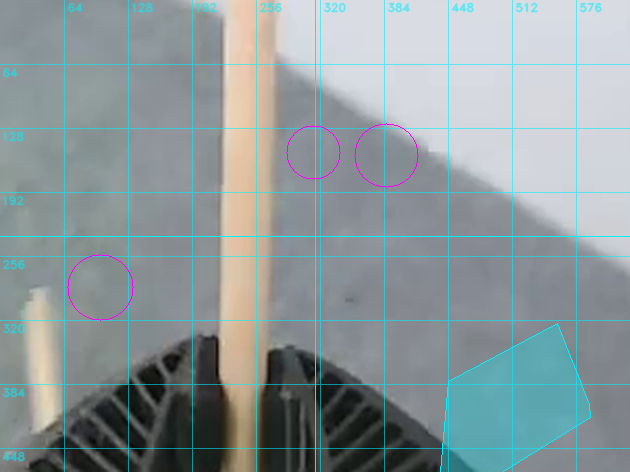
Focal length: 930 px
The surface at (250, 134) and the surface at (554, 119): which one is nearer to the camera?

The surface at (250, 134) is nearer the lens.

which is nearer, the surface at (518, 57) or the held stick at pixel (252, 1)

Closer: the held stick at pixel (252, 1)

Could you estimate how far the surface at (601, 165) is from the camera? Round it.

45 centimetres.

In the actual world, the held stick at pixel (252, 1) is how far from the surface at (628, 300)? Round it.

Around 39 centimetres, point to point.

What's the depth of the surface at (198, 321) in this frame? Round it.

It's roughly 39 centimetres from the lens.

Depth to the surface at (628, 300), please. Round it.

Depth: 45 centimetres.

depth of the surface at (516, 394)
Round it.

It's roughly 41 centimetres from the lens.

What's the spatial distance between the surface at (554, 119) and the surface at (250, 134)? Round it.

Just about 36 centimetres.

